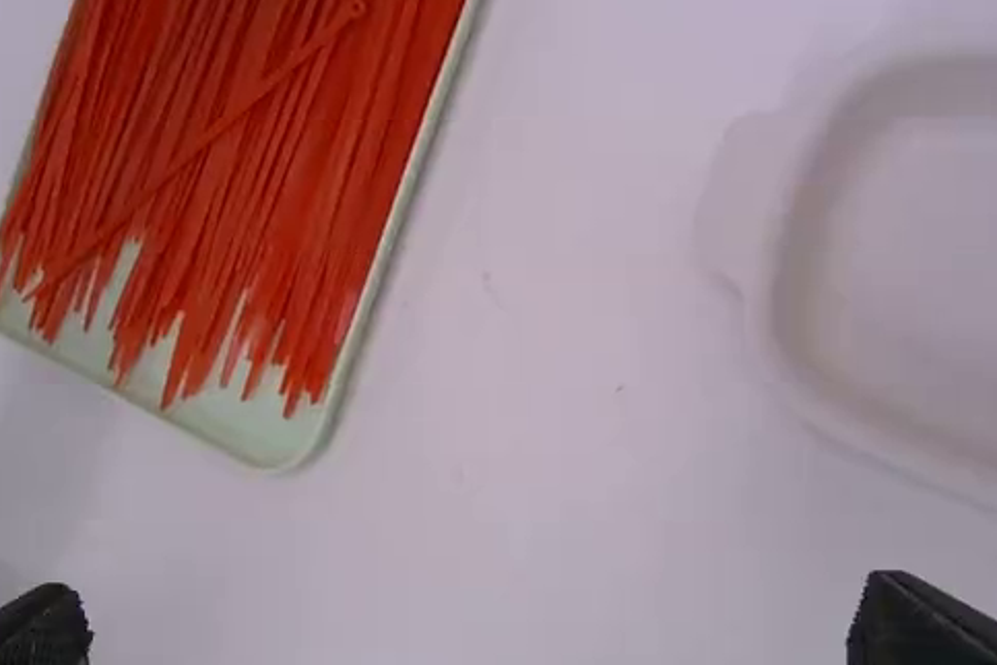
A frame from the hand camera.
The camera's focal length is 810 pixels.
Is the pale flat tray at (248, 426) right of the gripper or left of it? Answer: Left.
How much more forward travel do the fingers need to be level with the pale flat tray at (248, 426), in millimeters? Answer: ~269 mm.
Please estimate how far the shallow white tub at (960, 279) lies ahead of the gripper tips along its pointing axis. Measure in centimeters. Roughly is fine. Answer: ~20 cm.
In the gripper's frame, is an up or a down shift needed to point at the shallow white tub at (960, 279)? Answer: Down.
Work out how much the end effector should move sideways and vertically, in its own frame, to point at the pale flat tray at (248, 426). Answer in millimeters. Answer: Left 110 mm / down 147 mm.
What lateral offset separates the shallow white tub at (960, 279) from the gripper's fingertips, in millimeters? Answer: Right 174 mm.
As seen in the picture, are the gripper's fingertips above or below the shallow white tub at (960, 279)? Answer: Below.
